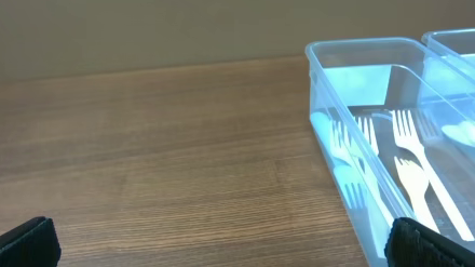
**Question:** what's the side-to-side gap from the fingers to the white plastic fork at pixel 408,142
(a) left by 20.9 cm (b) right by 20.9 cm
**Answer:** b

**Question:** How far past the fingertips, in the pointing direction, is the white plastic fork at pixel 408,142?
(a) 27.1 cm (b) 10.2 cm (c) 6.2 cm (d) 16.6 cm
**Answer:** a

